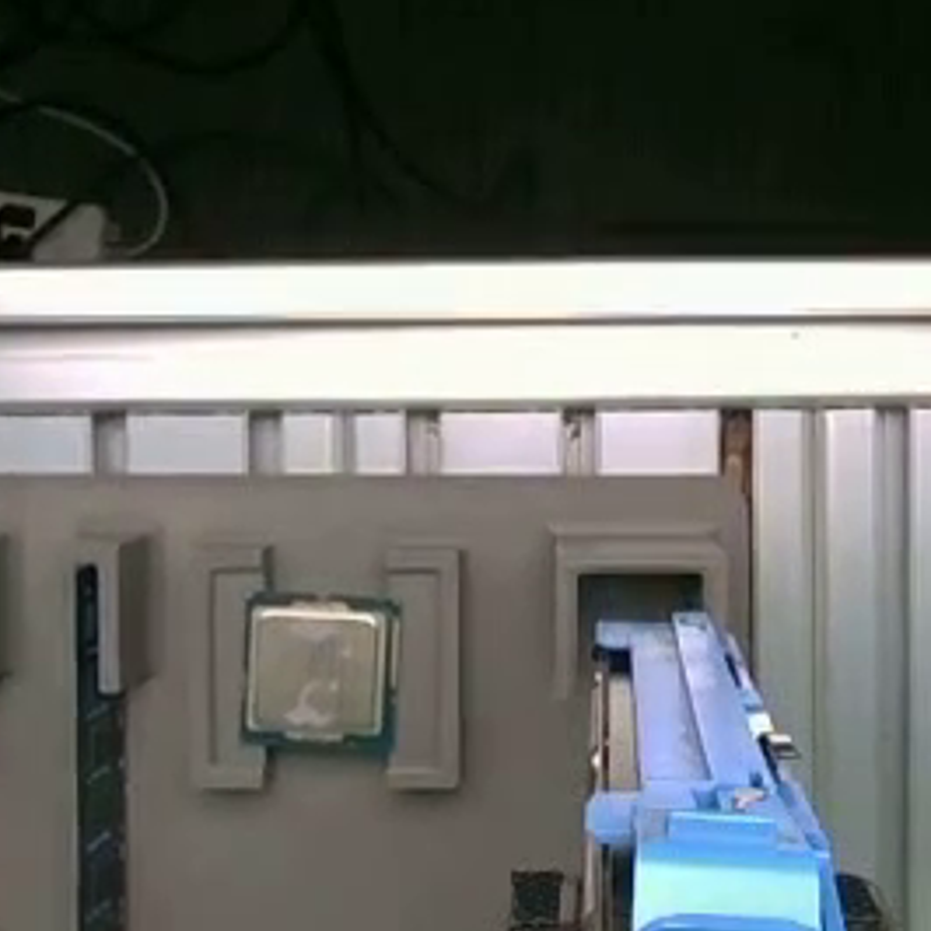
required jaw opening for the square processor chip at pixel 316,670:
3.5 centimetres
the square processor chip at pixel 316,670 observed depth:
33.1 centimetres
